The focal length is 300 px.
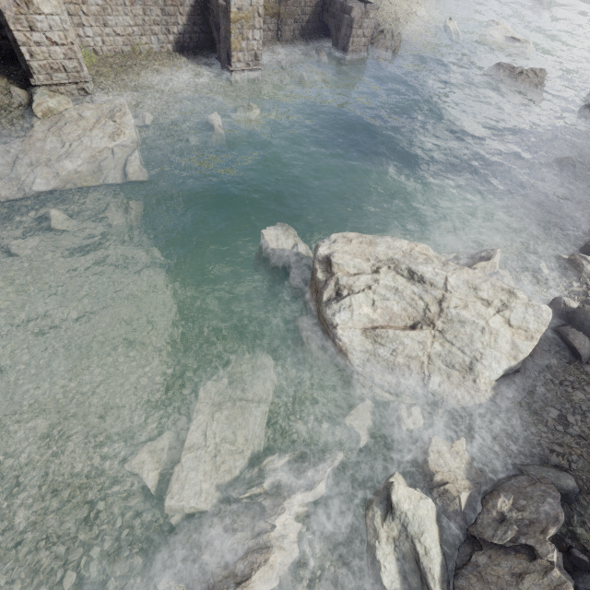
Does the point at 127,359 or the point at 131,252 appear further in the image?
the point at 131,252

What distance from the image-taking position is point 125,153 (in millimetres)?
13398

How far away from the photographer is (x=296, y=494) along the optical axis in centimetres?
685

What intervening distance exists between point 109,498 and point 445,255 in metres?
13.2

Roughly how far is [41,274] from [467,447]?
14638mm

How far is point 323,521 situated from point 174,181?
46.4 ft

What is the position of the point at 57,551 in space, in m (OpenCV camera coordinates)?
(-5.37, 5.81, 6.68)

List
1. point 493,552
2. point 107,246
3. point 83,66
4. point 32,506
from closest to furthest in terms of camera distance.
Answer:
point 493,552, point 32,506, point 107,246, point 83,66

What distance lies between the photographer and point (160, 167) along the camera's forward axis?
1398 centimetres

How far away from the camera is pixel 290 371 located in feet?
31.9

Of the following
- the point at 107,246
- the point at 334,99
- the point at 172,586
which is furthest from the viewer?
the point at 334,99

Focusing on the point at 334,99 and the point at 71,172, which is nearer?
the point at 71,172

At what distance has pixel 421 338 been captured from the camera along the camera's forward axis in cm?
823

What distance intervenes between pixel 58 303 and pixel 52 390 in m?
3.06

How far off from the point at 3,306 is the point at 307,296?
396 inches

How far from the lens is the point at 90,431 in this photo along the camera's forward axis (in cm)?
818

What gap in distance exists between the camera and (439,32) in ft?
91.7

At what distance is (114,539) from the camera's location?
271 inches

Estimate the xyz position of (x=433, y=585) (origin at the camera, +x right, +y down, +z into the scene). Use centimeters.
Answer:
(270, 565, 573)

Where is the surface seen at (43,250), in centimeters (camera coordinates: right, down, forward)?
(-931, -166, 1094)

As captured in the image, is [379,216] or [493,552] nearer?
[493,552]

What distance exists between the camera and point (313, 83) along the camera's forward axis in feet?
66.3

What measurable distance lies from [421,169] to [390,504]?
17.2 meters
